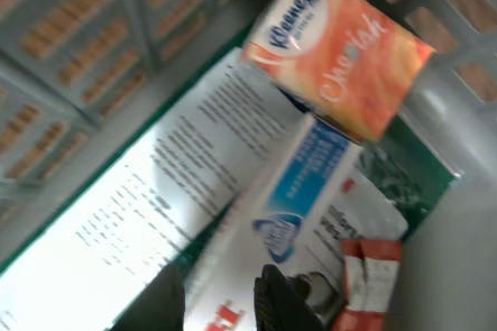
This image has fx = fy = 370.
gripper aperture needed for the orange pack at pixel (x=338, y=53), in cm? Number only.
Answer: 5.0
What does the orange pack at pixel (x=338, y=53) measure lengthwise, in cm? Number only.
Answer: 7.3
